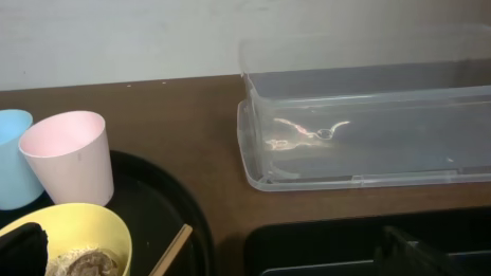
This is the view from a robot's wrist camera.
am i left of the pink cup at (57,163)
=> no
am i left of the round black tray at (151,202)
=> no
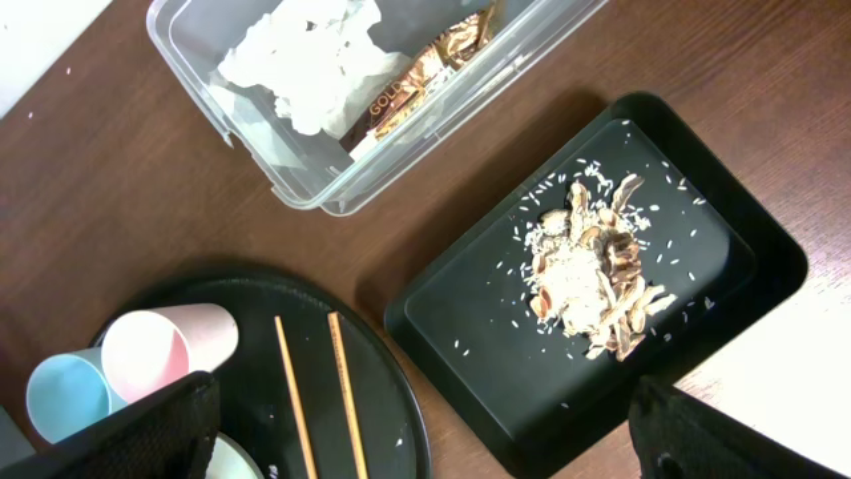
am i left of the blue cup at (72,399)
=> no
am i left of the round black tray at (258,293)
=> no
